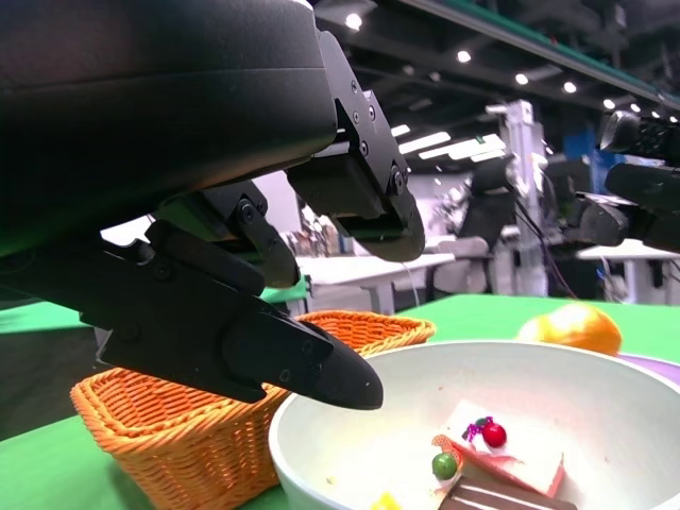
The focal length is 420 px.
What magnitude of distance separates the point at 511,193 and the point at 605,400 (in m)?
2.128

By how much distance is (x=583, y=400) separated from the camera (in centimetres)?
23.5

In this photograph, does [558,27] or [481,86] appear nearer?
[558,27]

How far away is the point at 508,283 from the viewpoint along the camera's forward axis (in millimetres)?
2883

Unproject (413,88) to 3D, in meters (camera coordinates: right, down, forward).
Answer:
(0.850, -2.127, 5.269)

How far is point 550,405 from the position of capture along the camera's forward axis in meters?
0.250

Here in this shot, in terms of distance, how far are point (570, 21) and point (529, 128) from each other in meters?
2.892

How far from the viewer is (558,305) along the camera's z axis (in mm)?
739

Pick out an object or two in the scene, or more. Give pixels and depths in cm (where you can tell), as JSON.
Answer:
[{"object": "bread", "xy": [574, 327], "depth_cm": 35.3}, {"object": "bowl", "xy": [351, 409]}, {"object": "basket", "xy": [159, 446], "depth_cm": 23.2}]

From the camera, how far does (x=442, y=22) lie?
438.1 cm

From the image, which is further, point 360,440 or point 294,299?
point 294,299

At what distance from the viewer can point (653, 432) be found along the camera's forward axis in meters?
0.191

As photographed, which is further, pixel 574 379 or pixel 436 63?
pixel 436 63

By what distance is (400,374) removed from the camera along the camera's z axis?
0.289 m

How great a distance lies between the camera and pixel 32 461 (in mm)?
391

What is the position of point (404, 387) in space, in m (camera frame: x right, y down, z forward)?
(0.039, 0.090, 0.285)

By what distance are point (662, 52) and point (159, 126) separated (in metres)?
6.642

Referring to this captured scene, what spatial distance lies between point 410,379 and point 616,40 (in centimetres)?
600.6
